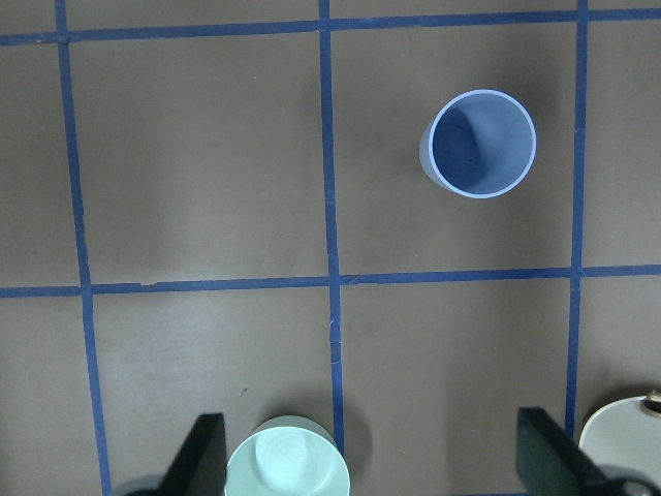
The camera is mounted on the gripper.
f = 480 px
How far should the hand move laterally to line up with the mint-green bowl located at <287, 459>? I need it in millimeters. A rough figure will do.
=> 59 left
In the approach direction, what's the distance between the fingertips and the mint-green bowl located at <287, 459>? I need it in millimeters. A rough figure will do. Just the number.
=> 313
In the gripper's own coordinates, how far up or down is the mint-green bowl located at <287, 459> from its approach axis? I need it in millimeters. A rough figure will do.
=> 195 down
